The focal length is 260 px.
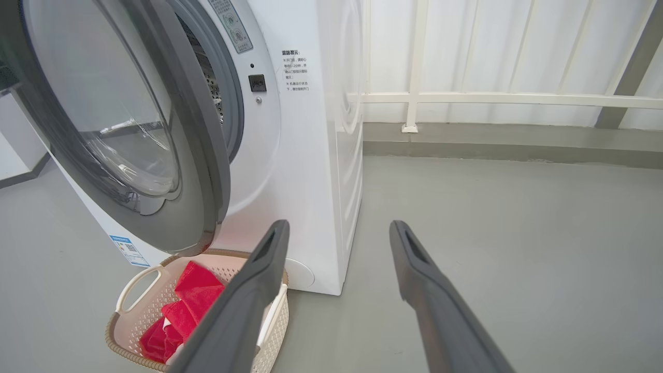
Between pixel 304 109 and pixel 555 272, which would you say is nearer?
pixel 304 109

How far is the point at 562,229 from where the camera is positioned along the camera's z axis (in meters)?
0.666

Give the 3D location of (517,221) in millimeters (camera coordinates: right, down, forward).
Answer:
(537, 104, 710)

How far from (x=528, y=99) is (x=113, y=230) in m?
1.424

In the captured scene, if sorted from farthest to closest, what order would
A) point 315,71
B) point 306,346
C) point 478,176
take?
point 478,176
point 306,346
point 315,71

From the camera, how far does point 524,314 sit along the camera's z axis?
0.483m

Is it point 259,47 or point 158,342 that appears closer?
point 259,47

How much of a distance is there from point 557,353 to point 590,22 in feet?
3.640

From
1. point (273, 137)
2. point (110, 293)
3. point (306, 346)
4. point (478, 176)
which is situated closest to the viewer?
point (273, 137)

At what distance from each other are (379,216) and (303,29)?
590 millimetres

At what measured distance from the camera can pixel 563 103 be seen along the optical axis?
98.1 cm

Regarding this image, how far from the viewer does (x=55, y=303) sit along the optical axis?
0.598 metres

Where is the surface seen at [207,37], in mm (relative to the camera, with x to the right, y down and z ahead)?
(-154, -188, 318)

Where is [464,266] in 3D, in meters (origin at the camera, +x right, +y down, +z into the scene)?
(0.321, 0.193, 0.595)

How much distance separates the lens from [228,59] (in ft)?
1.077

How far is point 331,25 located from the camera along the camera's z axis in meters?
0.308

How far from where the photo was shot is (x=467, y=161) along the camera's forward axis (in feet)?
3.339

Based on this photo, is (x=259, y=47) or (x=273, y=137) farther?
(x=273, y=137)

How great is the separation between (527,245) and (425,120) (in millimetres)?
708

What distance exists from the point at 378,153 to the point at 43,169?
1.820 m

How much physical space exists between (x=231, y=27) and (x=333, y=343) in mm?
530

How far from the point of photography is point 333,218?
0.412 m

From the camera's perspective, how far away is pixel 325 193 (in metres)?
0.388
